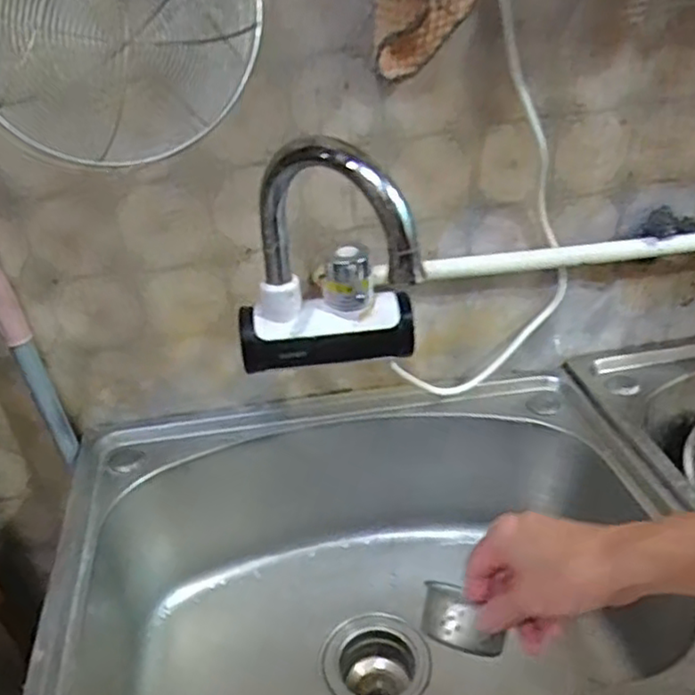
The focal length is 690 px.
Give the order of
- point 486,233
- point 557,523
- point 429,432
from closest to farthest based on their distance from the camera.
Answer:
1. point 557,523
2. point 486,233
3. point 429,432

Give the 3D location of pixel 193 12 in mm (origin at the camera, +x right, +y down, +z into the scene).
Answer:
(-119, -260, 532)

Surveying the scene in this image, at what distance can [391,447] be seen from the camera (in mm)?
811

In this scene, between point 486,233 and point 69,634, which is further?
point 486,233

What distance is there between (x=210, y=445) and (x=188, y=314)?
6.20 inches

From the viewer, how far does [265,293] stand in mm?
574

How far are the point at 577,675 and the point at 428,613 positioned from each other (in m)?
0.266

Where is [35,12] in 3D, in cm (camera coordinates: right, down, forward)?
(-23.2, -24.9, 51.0)

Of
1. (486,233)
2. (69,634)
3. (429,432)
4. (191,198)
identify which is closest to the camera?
(69,634)

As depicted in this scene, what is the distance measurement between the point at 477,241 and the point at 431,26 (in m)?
0.221

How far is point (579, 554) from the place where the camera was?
0.437 metres

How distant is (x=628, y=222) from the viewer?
0.730m

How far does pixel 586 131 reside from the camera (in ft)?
2.213

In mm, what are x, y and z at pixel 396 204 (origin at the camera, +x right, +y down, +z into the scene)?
(33, -96, 461)

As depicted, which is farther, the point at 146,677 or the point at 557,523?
the point at 146,677

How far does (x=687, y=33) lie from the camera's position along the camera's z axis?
2.109 ft

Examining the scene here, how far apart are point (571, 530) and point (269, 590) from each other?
458mm

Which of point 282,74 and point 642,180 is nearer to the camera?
point 282,74

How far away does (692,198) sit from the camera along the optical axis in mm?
733

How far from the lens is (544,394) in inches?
31.49

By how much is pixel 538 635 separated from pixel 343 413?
1.148 feet

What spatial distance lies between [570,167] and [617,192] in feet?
0.205

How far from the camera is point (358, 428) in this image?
2.605 feet
